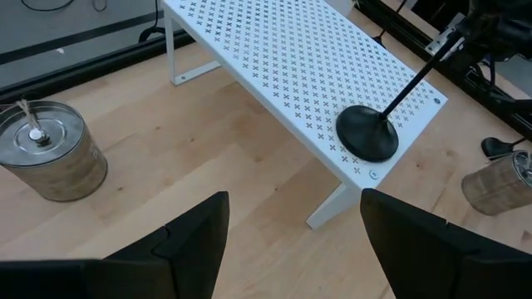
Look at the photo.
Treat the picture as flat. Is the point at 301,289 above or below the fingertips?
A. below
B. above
A. below
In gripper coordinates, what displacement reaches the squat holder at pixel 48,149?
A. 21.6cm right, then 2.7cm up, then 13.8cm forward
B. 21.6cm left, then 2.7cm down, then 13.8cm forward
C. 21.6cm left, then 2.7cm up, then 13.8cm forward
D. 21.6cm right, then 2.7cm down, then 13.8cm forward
B. 21.6cm left, then 2.7cm down, then 13.8cm forward
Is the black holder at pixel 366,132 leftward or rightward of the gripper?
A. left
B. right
B. right
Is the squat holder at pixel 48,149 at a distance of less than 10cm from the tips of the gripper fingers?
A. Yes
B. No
B. No
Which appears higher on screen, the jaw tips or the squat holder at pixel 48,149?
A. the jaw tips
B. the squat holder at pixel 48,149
B. the squat holder at pixel 48,149
